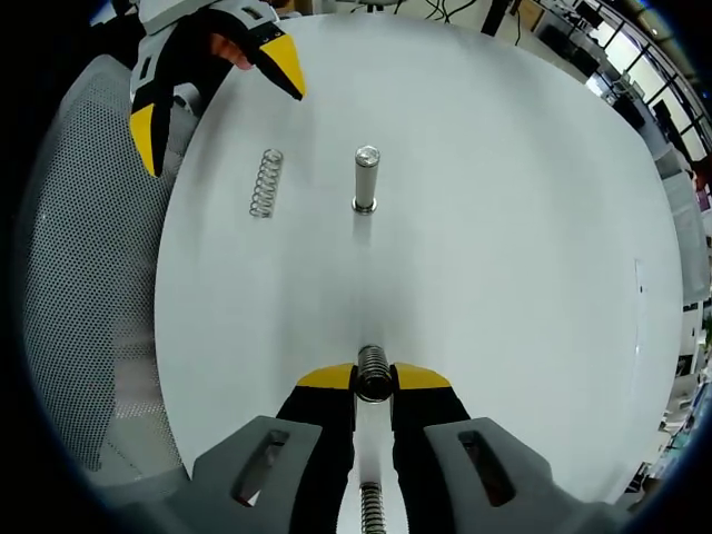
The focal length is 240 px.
* **camera depth of pixel x=328, y=145:** 0.17 metres
* **distance between pixel x=455, y=204 and pixel x=497, y=231:** 0.04 metres
* **pixel x=403, y=302 depth estimate:** 0.15 metres
* **depth at pixel x=455, y=204:** 0.16 metres
* **estimated depth of pixel x=497, y=231:** 0.16 metres
* **pixel x=302, y=95 distance from lens:** 0.11 metres
* **pixel x=537, y=347 z-depth:** 0.14 metres
